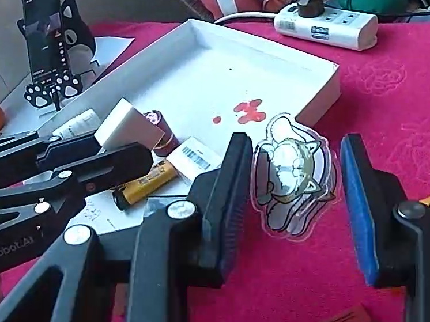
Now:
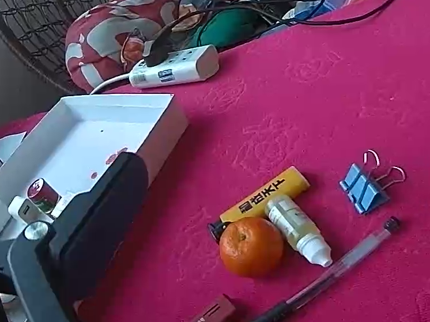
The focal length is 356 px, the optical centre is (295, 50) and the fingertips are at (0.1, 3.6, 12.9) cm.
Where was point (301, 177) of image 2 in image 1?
out of view
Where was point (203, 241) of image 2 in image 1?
[341, 237]
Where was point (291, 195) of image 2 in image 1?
out of view
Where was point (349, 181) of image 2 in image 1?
out of view
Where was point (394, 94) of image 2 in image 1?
out of view
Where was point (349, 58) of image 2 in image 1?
out of view
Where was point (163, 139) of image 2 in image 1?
[314, 109]
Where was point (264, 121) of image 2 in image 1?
[425, 123]
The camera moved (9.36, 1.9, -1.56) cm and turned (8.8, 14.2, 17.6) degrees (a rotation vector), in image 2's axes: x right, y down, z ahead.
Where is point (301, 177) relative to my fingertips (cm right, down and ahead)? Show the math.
In image 1: out of view, so can't triangulate
Depth ≈ 24.3 cm
Right of the camera ≈ 0.4 cm
Down from the camera ≈ 9.1 cm
From the fingertips = (right, down, depth) − fingertips = (0.4, 9.1, 24.3) − (0.1, 3.6, 12.9) = (0.3, 5.5, 11.4) cm
Would closing now pinch that exact spot? no
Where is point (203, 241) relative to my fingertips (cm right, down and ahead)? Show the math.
In image 1: (341, 237)
Lens distortion: too large to triangulate
Depth ≈ 23.1 cm
Right of the camera ≈ -6.8 cm
Down from the camera ≈ 14.3 cm
From the fingertips = (right, down, depth) − fingertips = (-6.8, 14.3, 23.1) − (0.1, 3.6, 12.9) = (-6.9, 10.7, 10.2) cm
Would closing now pinch that exact spot? no
